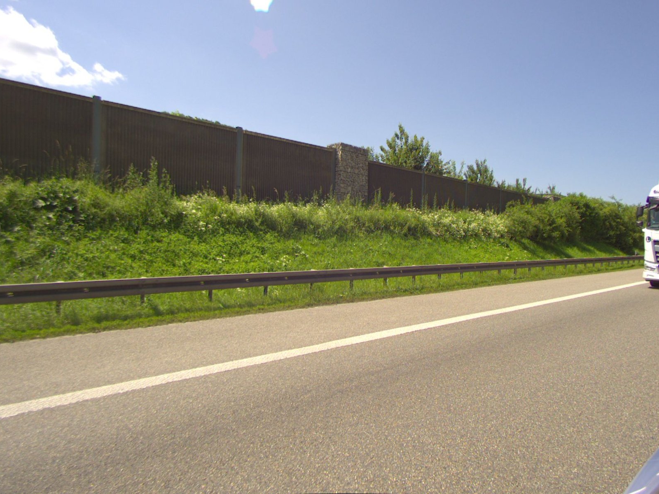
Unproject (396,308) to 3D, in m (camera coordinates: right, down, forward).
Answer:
(1.50, 1.31, 8.99)

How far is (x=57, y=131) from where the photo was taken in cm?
1270

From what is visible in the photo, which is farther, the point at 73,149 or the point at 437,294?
the point at 73,149

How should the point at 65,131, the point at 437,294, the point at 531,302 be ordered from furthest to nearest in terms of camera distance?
the point at 65,131 > the point at 437,294 > the point at 531,302

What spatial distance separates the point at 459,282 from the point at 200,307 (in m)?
8.61

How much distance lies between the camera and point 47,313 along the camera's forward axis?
22.7 feet

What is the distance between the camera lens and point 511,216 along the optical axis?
81.2 feet

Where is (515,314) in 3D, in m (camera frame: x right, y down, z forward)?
(3.84, 1.35, 8.32)

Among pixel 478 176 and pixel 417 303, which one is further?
pixel 478 176

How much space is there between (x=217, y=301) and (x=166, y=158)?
804 cm

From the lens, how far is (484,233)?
23.2m

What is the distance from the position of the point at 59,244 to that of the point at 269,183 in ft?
28.3

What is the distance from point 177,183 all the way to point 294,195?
200 inches

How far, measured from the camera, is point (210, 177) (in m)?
15.8

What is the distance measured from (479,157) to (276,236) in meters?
26.4

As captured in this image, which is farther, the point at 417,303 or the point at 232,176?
the point at 232,176

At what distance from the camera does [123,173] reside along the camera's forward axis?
13.9 metres

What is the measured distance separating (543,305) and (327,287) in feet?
17.2

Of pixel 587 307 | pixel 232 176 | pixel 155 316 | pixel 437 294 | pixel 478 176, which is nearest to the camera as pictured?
pixel 155 316

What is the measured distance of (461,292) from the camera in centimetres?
1211

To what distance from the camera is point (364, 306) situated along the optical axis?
934 cm

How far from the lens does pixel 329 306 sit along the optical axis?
9.28m

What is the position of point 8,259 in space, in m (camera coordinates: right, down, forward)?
(-7.23, 0.26, 9.52)
